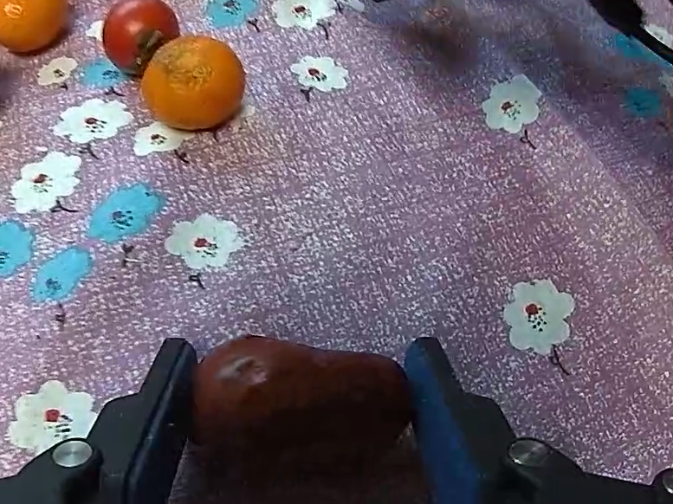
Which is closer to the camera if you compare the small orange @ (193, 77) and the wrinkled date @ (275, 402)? wrinkled date
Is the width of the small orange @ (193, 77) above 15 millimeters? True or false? true
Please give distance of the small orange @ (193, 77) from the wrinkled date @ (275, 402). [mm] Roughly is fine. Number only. 103
